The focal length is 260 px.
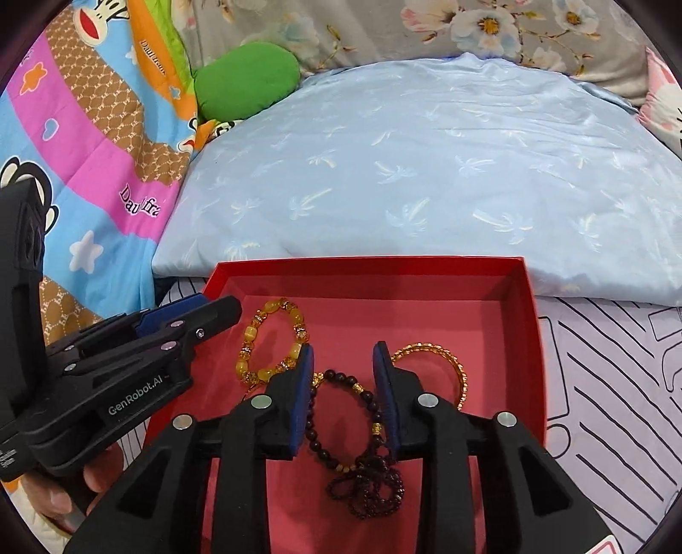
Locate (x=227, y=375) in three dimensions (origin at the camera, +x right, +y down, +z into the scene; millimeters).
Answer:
(-97, 75, 199)

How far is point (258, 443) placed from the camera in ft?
0.209

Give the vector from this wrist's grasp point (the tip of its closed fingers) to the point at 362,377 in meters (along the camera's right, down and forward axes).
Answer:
(0.013, 0.025, 0.041)

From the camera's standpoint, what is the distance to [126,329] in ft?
0.418

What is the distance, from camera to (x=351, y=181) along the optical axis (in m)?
0.250

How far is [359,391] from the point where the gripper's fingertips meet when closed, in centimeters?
4.7

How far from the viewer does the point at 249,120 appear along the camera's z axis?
578 mm

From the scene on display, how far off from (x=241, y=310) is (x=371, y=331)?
9.2 centimetres

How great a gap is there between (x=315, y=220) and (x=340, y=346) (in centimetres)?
11.2

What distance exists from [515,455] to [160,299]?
1.293 ft

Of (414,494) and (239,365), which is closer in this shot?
(414,494)

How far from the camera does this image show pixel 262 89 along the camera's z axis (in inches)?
22.74

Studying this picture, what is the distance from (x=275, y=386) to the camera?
89 millimetres

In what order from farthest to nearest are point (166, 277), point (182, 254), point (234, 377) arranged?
point (166, 277), point (182, 254), point (234, 377)

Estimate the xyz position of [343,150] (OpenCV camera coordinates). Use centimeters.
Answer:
(0.1, -16.8, 29.5)

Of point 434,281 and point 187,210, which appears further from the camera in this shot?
point 187,210

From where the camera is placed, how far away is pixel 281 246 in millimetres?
219

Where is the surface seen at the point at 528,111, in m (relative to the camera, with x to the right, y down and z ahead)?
(0.312, -0.294, 0.284)

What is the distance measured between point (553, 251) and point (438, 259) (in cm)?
9.4

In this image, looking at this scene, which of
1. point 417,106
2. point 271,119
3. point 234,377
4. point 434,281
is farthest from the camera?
point 271,119

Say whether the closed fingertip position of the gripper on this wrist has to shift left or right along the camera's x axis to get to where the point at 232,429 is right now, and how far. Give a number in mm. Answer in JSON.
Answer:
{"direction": "left", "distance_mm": 33}

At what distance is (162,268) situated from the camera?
27.7 centimetres

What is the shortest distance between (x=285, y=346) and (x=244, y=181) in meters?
0.238

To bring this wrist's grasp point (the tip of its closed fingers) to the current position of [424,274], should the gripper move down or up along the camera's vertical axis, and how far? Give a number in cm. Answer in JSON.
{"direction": "up", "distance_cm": 4.5}

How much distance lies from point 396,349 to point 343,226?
10.7 cm

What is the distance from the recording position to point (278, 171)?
306 millimetres

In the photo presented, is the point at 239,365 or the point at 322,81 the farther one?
the point at 322,81
